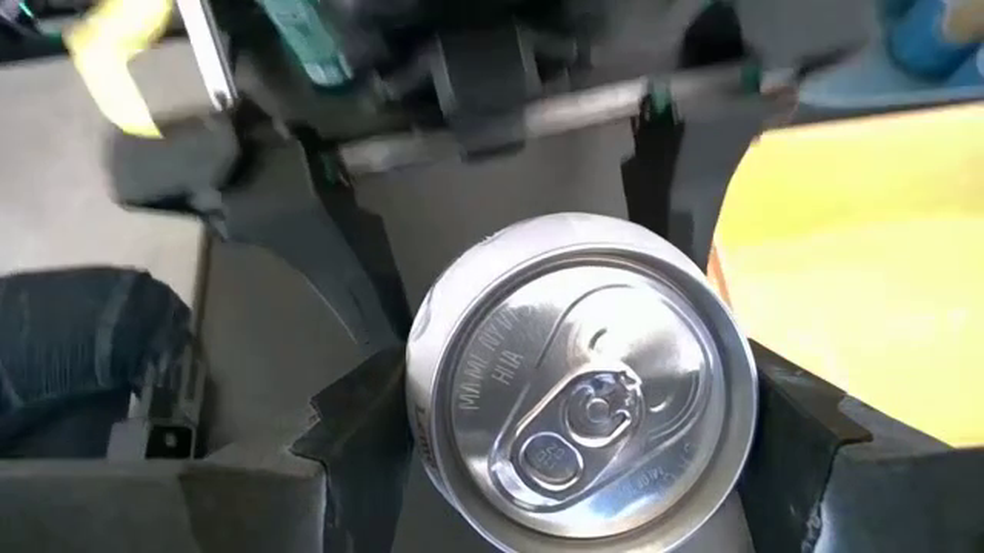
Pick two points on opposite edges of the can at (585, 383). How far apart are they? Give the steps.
Physical size: about 5.8 cm
Edge pixels: (408, 383), (755, 383)
Size in the image = 755 - 408 = 347 px
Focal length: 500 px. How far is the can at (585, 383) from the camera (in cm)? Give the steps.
Depth = focal length * physical size / size in the image = 500 * 5.8 / 347 = 8.4 cm
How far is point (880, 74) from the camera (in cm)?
41.9
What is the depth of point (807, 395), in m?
0.07
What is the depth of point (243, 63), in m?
0.49
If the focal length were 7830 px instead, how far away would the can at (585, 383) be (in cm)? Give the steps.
Depth = focal length * physical size / size in the image = 7830 * 5.8 / 347 = 130.9 cm
